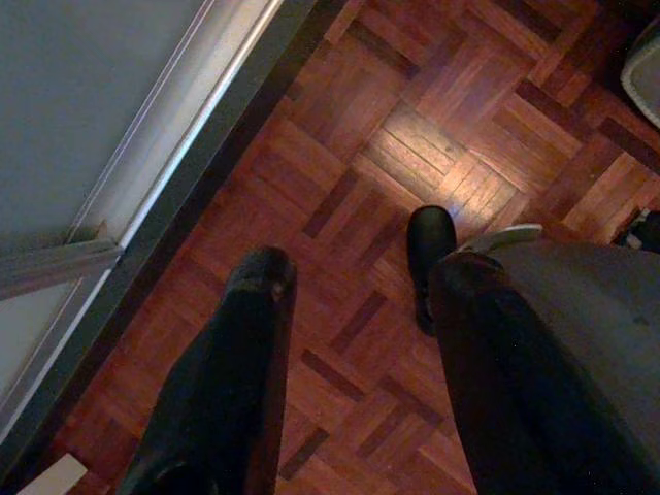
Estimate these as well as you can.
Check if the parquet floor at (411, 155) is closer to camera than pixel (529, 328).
No
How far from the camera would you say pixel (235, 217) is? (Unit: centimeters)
64.7 cm
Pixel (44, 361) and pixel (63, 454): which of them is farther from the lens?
Pixel (63, 454)
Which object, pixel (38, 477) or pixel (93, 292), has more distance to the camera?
Pixel (38, 477)
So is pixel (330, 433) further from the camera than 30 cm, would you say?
Yes
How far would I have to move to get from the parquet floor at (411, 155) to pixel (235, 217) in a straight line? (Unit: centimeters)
28.1 cm
